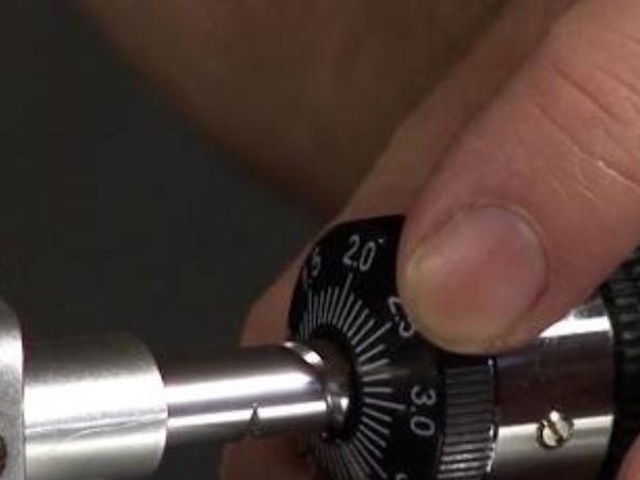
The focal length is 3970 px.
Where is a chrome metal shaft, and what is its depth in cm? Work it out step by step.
Position in the image: (253, 394)
Opposite edges: (166, 402), (347, 385)
Apparent span = √((347 − 166)² + (402 − 385)²) = 182 px
Actual span ≈ 1.8 cm
Depth = focal length × actual span / apparent span = 3970 × 1.8 / 182 = 39.3 cm
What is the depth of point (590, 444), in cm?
39.4
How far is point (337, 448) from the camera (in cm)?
39.3
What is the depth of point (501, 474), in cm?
38.8
